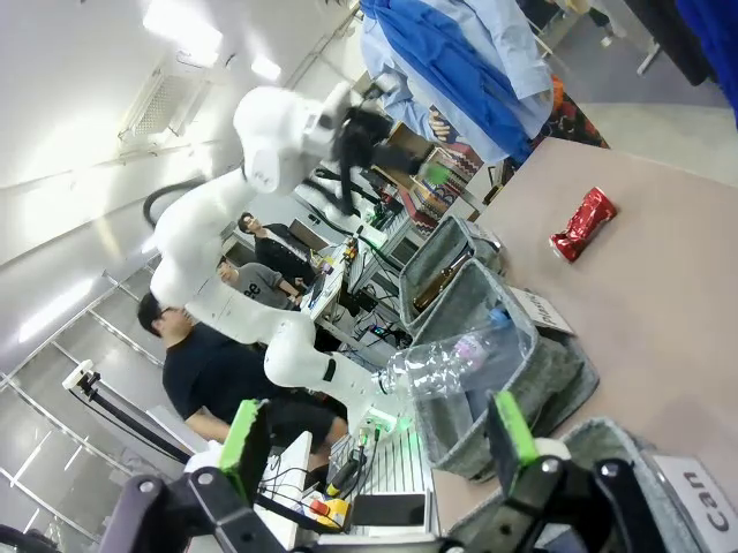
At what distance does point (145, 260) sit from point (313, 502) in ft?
12.656

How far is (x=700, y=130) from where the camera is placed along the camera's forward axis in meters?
1.428

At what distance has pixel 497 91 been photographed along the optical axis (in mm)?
1000

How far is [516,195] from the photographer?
3.092ft

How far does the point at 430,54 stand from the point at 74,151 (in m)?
2.500

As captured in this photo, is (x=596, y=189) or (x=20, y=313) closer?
(x=596, y=189)

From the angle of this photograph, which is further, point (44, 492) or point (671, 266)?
point (44, 492)

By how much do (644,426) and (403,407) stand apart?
793 mm

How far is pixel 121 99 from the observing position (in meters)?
2.333

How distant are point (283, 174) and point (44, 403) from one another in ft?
10.137

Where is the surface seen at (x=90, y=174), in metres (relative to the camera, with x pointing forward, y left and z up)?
(2.573, 2.091, 0.839)

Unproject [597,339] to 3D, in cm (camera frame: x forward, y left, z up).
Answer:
(47.9, -29.3, -6.8)

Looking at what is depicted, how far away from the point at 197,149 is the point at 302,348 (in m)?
3.741

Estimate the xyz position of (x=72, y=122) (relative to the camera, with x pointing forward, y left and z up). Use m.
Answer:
(2.014, 1.869, 1.030)

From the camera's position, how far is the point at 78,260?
304.3 centimetres

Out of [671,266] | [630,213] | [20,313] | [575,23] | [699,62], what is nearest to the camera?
[671,266]

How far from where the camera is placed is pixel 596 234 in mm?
597

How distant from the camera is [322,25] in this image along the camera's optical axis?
14.170ft

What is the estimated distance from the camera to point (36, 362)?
253.1 cm

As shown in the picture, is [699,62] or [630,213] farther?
[699,62]

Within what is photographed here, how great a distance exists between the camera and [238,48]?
3.230 m

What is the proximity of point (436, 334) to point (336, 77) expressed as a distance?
481.0cm

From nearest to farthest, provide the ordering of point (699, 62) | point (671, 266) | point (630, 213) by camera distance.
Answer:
point (671, 266) < point (630, 213) < point (699, 62)
